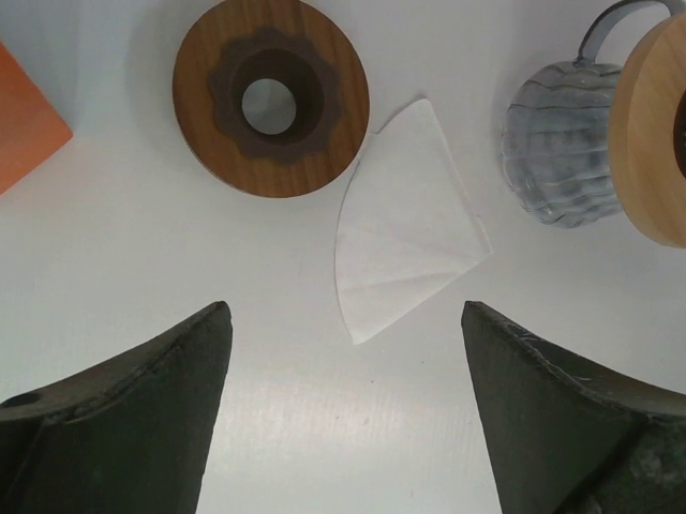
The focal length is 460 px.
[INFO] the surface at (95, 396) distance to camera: 3.0 in.
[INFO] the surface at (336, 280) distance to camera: 11.1 in.
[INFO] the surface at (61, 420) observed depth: 2.5 in.
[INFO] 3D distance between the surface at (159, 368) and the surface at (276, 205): 7.0 in.
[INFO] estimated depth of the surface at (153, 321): 9.8 in.
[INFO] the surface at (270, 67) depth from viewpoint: 9.5 in.
